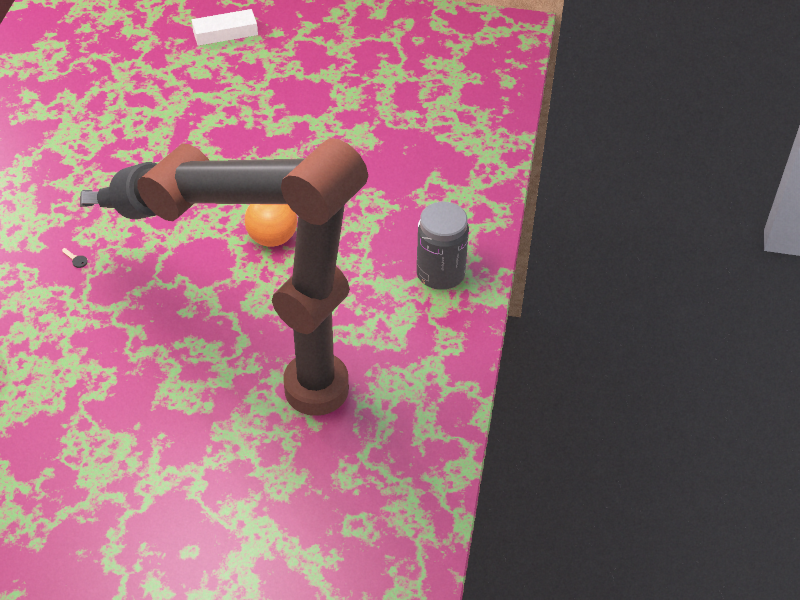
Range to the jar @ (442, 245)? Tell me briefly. About 1.75 m from the camera.
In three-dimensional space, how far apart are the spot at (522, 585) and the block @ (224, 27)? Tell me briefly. About 1.17 m.
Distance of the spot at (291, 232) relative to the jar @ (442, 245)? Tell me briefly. About 0.24 m apart.
